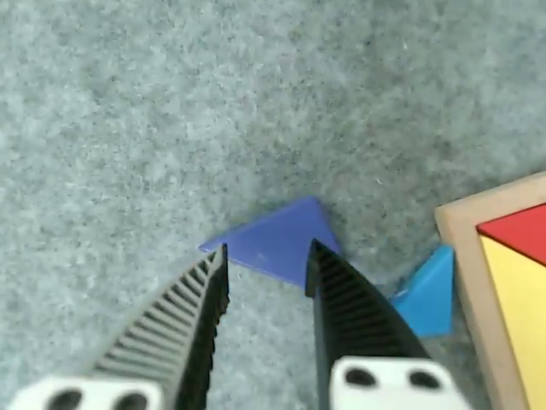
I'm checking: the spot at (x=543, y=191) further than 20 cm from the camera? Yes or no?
no

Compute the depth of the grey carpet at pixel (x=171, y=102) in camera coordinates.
14.3 cm

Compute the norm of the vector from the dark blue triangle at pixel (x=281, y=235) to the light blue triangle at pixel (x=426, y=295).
5.6 cm

